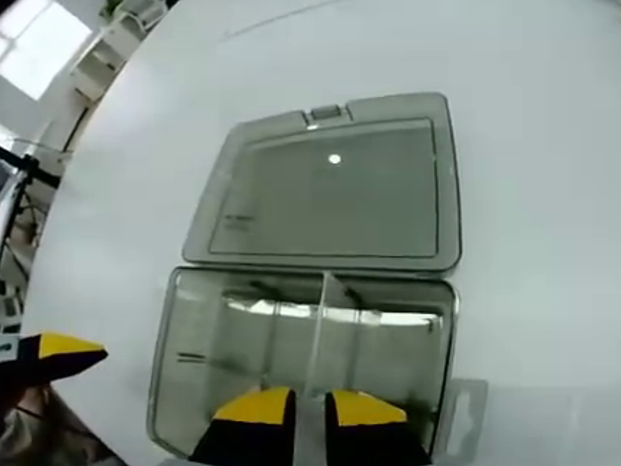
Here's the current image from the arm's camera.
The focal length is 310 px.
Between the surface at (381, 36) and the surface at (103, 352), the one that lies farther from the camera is the surface at (381, 36).
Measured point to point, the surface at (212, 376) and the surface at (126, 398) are twelve centimetres apart.
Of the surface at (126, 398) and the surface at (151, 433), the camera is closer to the surface at (151, 433).
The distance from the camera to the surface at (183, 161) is thirty centimetres.
